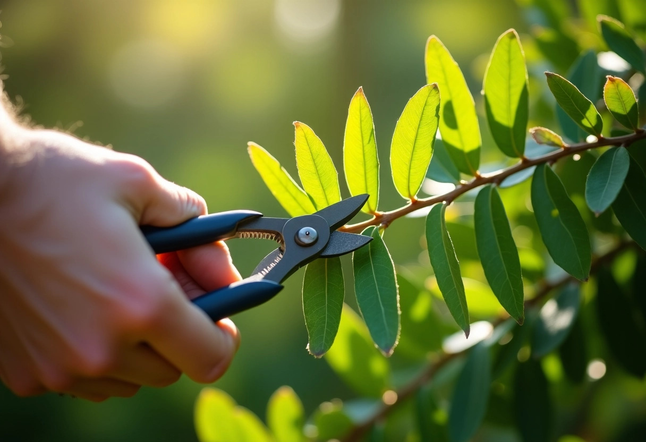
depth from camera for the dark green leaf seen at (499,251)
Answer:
about 0.30 m
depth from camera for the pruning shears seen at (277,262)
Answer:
about 0.31 m
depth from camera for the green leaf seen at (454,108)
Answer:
about 0.32 m
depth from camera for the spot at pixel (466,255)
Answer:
about 0.39 m
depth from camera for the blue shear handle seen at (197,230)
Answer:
about 0.30 m
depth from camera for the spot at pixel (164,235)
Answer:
about 0.30 m
